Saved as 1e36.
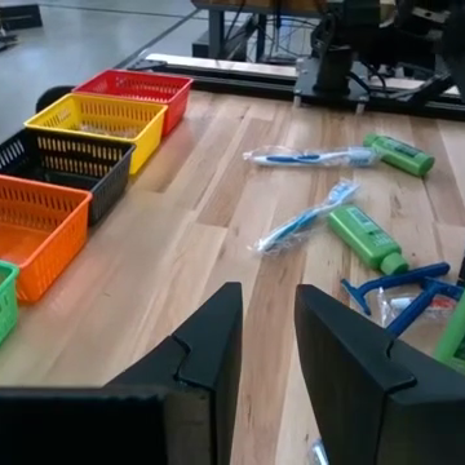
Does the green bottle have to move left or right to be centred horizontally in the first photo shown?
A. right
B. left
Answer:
B
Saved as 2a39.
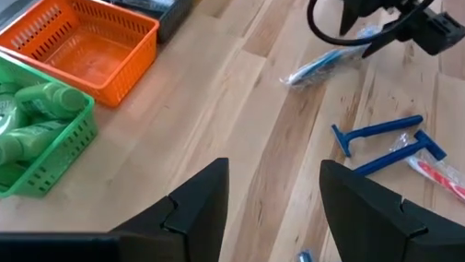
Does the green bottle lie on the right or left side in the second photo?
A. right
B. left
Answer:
B
